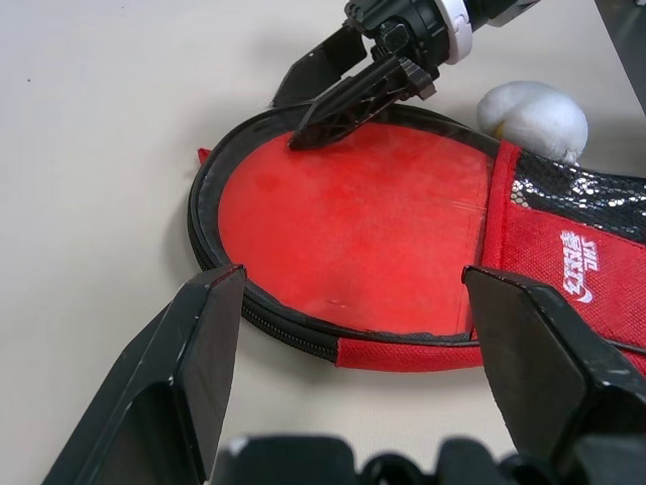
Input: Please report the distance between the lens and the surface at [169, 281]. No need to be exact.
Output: Roughly 0.19 metres
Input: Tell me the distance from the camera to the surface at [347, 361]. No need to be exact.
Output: Roughly 0.16 metres
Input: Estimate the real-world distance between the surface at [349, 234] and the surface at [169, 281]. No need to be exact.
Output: Roughly 0.09 metres
